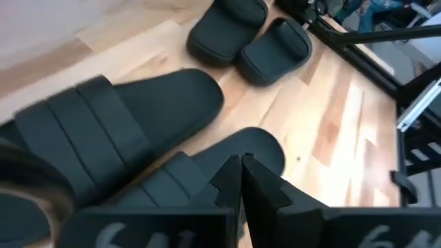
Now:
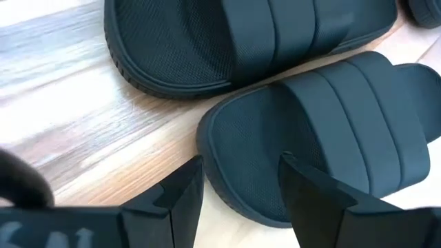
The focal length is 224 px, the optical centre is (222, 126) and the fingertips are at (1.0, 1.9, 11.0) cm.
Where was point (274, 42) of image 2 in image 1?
[90, 178]
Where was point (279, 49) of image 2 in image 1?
[97, 181]
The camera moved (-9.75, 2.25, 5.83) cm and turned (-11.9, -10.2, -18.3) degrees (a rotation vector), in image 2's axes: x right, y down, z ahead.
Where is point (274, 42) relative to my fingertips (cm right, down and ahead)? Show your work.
Same point in image 1: (90, 178)
Lens distortion: small
With the camera's turn undone = (90, 178) rotated by (11.9, 10.2, 18.3) degrees = (138, 95)
Shift in x = 138 - 274 = -136 px
Pixels from centre = 138 - 222 = -84 px
Depth = (focal length · move right - pixels from centre · move ahead) / shift = (224 · (-9.75) - (-84) · 5.83) / (-136) = (-2184 - (-489.72)) / (-136) = -1694.28 / (-136) = 12.5 cm
Right of the camera = (x - centre x) · depth / focal length = (274 - 222) · 12.5 / 224 = 2.9 cm
Down from the camera = (y - centre y) · depth / focal length = (42 - 126) · 12.5 / 224 = -4.7 cm
Offset = (right, down, depth) - fingertips = (2.9, -4.7, 12.5) - (1.0, 1.9, 11.0) = (1.9, -6.6, 1.5) cm
Would the fingertips close on that exact spot? no
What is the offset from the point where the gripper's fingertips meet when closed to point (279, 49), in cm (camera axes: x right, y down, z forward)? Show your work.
Same point in image 1: (97, 181)
Lens distortion: small
With the camera's turn undone = (97, 181) rotated by (11.9, 10.2, 18.3) degrees = (143, 100)
Shift in x = 143 - 279 = -136 px
Pixels from centre = 143 - 222 = -79 px
Depth = (focal length · move right - pixels from centre · move ahead) / shift = (224 · (-9.75) - (-79) · 5.83) / (-136) = (-2184 - (-460.57)) / (-136) = -1723.43 / (-136) = 12.7 cm
Right of the camera = (x - centre x) · depth / focal length = (279 - 222) · 12.7 / 224 = 3.2 cm
Down from the camera = (y - centre y) · depth / focal length = (49 - 126) · 12.7 / 224 = -4.4 cm
Offset = (right, down, depth) - fingertips = (3.2, -4.4, 12.7) - (1.0, 1.9, 11.0) = (2.2, -6.3, 1.7) cm
Would the fingertips close on that exact spot? no
